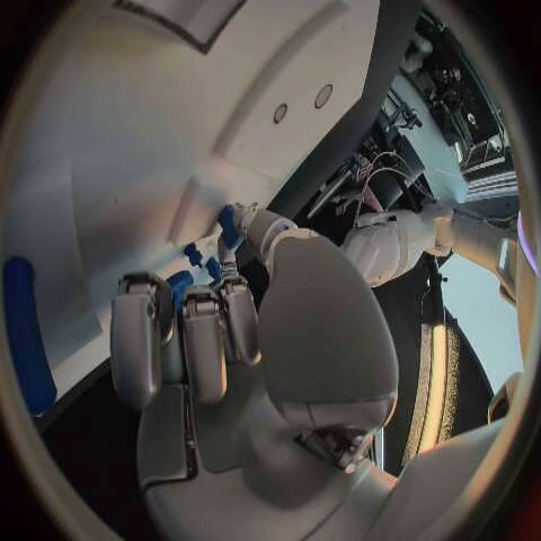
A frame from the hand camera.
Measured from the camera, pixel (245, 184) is 13 cm away.
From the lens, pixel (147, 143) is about 4 cm away.
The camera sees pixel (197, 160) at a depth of 7 cm.
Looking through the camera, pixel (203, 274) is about 24 cm away.
